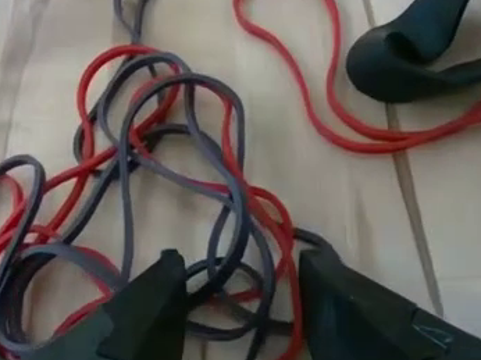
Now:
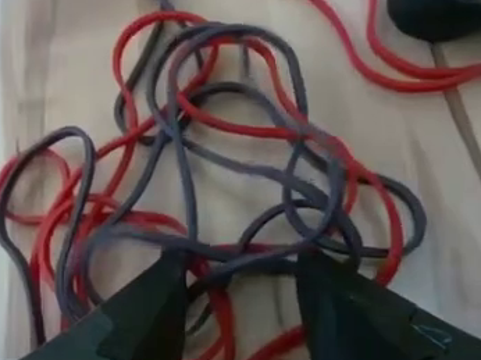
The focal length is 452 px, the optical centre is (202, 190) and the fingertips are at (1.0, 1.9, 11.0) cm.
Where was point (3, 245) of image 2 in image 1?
out of view
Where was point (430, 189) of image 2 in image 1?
[366, 255]
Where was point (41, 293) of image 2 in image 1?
out of view
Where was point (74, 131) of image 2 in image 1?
[28, 160]
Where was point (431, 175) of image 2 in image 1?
[370, 240]
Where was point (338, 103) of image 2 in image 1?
[289, 155]
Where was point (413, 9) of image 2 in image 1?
[368, 71]
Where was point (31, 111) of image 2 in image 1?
out of view
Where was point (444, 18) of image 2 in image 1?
[397, 83]
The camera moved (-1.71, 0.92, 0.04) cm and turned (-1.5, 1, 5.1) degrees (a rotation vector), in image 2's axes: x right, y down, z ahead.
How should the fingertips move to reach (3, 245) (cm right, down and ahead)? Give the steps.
In image 1: out of view, so can't triangulate
Depth ≈ 13.1 cm
Right of the camera = (x - centre x) × depth / focal length = (3 - 202) × 13.1 / 452 = -5.8 cm
Down from the camera = (y - centre y) × depth / focal length = (245 - 190) × 13.1 / 452 = 1.6 cm
From the fingertips = (right, down, depth) - fingertips = (-5.8, 1.6, 13.1) - (1.0, 1.9, 11.0) = (-6.8, -0.3, 2.1) cm
Is that point where the fingertips would close? no
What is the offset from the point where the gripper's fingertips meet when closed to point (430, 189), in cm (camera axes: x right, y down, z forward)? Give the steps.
In image 1: (366, 255)
Lens distortion: small
With the camera's turn undone = (366, 255) rotated by (1.5, -1, -5.1) degrees = (361, 228)
Disparity in x = 361 - 430 = -69 px
Pixels from centre = 361 - 202 = 159 px
Depth = (focal length × move right - pixels from centre × move ahead) / disparity = (452 × (-1.71) - 159 × 0.04) / (-69) = (-772.92 - 6.36) / (-69) = -779.28 / (-69) = 11.3 cm
Right of the camera = (x - centre x) × depth / focal length = (430 - 202) × 11.3 / 452 = 5.7 cm
Down from the camera = (y - centre y) × depth / focal length = (189 - 190) × 11.3 / 452 = 0.0 cm
From the fingertips = (right, down, depth) - fingertips = (5.7, 0.0, 11.3) - (1.0, 1.9, 11.0) = (4.7, -1.9, 0.3) cm
Is that point where the fingertips would close? maybe
